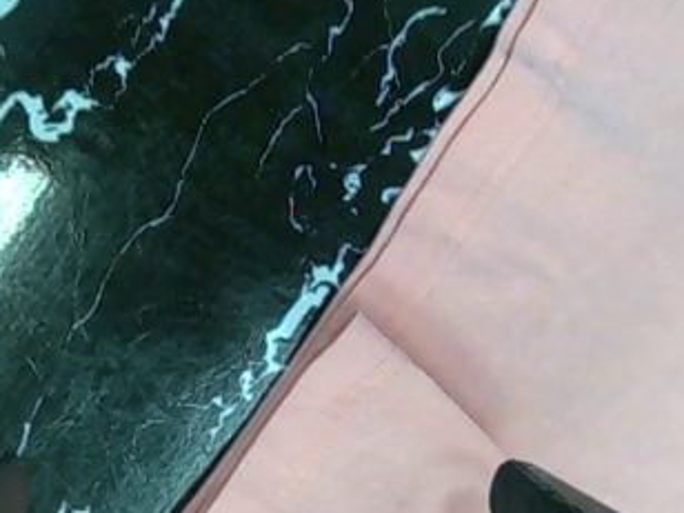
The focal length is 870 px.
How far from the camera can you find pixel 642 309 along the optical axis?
341 millimetres

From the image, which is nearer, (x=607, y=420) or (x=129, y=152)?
(x=129, y=152)

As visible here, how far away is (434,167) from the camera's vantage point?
32.1 cm

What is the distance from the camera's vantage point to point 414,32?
31.8cm

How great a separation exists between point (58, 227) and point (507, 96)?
16.6 centimetres

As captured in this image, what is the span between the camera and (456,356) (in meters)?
0.325

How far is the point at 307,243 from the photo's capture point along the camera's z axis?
0.312m

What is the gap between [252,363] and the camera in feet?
1.014

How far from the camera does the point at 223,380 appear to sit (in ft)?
1.007

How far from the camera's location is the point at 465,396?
0.326 m

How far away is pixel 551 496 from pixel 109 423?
21.0 centimetres

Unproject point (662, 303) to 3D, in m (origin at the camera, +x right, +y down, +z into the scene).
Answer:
(0.123, 0.019, 0.343)

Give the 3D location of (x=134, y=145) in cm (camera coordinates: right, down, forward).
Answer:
(-7.1, -3.7, 29.7)

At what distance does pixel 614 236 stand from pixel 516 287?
0.042 metres

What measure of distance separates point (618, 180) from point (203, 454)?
0.184 meters

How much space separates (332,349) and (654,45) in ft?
0.538

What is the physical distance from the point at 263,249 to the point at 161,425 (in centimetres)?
7.3

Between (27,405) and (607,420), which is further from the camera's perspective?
(607,420)

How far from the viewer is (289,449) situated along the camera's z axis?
0.301 metres

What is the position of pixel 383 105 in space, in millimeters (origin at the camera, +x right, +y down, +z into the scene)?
(14, -52, 316)
